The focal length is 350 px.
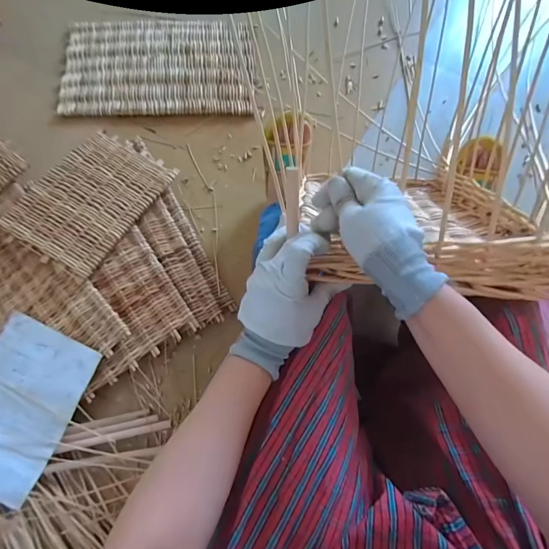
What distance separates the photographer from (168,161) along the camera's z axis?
35.57 inches

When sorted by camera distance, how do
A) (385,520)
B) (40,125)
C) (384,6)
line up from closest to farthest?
1. (385,520)
2. (40,125)
3. (384,6)

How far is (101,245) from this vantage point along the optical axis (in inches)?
30.31

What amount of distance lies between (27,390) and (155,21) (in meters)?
1.00

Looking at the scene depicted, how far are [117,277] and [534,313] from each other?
2.453 ft

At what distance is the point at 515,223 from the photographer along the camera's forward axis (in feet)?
1.67

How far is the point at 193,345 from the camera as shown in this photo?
0.78m

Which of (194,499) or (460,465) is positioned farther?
(460,465)

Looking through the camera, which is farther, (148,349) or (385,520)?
(148,349)

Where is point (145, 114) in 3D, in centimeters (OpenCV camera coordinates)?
(-34.1, -42.1, 92.4)

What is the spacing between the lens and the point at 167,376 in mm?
772

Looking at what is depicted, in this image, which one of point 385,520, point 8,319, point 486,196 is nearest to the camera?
point 385,520

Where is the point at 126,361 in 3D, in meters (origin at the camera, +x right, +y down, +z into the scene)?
(-0.308, 0.182, 0.731)

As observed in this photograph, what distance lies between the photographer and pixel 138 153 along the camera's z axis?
34.18 inches

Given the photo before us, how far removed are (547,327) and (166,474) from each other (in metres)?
0.48

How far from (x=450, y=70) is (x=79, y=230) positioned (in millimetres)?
1059

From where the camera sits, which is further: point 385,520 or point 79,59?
point 79,59

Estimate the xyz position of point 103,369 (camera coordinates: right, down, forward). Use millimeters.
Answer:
(-352, 195, 722)

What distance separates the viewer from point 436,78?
0.97 meters

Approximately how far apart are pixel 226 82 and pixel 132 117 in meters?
0.27

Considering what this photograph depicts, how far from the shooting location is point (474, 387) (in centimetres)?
28.8

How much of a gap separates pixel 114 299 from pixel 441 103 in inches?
38.32

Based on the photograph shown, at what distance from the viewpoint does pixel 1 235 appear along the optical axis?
0.78 m
